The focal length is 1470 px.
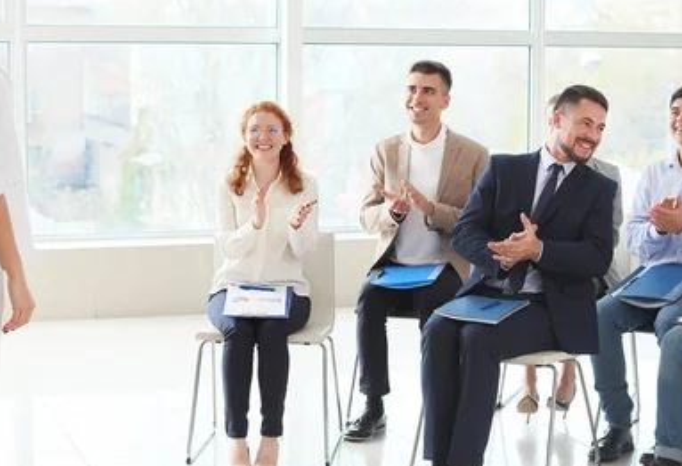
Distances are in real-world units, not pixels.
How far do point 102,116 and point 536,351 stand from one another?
15.4 feet

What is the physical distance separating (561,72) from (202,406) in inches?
175

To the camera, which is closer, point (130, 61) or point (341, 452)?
point (341, 452)

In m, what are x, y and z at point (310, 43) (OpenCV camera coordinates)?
(-0.18, -1.13, 8.78)

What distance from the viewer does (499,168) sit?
15.3 feet

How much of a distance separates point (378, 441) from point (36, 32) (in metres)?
4.00

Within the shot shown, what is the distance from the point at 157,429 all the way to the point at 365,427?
0.77 meters

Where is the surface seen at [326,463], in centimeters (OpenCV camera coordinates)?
(-5, 76, 485)

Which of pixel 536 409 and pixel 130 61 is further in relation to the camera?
pixel 130 61

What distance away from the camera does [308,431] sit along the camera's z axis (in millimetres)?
5375

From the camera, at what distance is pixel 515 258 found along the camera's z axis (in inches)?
174

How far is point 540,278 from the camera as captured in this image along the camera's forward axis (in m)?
4.55

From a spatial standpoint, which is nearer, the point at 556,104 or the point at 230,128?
the point at 556,104

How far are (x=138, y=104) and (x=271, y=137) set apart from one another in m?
3.71

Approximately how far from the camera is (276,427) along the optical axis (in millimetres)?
4736

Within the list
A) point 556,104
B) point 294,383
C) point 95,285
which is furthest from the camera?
point 95,285

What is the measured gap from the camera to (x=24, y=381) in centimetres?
634

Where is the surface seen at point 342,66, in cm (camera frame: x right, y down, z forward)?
(1, -101, 893)

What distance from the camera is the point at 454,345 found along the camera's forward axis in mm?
4391

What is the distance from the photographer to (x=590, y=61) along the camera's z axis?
9.47 meters

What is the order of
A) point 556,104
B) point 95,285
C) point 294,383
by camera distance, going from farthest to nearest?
point 95,285, point 294,383, point 556,104

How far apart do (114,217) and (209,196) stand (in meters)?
0.57

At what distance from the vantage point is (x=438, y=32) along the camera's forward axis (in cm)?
903
